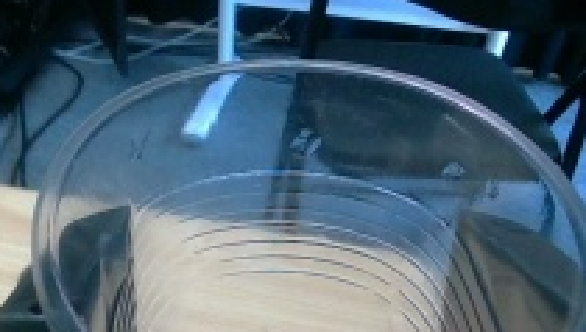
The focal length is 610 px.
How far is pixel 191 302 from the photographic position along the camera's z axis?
0.129 metres

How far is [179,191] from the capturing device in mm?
111

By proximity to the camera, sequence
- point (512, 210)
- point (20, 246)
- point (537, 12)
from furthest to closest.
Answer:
point (537, 12)
point (20, 246)
point (512, 210)

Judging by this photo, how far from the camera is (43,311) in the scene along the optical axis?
0.220 ft

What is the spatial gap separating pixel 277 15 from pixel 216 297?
80.65 inches

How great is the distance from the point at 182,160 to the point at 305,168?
26 mm

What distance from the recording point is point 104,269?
0.091m

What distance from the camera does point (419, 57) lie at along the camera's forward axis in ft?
3.767

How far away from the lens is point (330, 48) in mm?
1136

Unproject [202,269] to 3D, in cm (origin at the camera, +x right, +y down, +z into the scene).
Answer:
(-1.9, 2.2, 12.7)

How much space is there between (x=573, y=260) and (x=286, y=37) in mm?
2115

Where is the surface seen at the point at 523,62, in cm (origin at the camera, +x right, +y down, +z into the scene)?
(77.5, -34.4, 219.7)

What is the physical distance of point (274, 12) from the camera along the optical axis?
2.106m

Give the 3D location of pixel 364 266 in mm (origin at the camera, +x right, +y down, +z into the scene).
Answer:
(15, 22, 131)

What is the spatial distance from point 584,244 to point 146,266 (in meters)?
0.071

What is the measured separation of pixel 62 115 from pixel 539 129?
1269 mm

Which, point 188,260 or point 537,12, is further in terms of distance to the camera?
point 537,12

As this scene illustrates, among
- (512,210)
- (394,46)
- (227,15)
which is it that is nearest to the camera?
(512,210)

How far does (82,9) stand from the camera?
2.036m

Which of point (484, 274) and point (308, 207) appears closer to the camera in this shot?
point (484, 274)

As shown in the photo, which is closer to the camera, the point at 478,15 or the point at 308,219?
the point at 308,219

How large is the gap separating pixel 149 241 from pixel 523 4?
75.9cm

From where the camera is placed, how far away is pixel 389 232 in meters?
0.123
